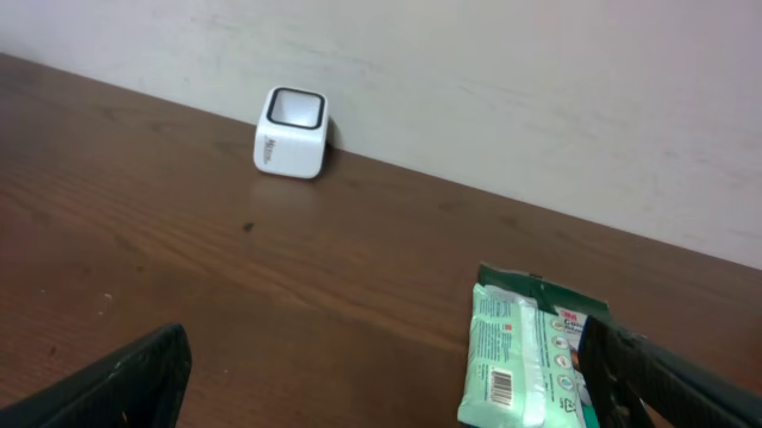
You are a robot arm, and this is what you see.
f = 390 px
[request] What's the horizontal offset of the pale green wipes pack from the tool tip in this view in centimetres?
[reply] right by 10 centimetres
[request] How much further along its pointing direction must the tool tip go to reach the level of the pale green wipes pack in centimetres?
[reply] about 12 centimetres
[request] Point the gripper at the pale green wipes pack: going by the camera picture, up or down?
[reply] down
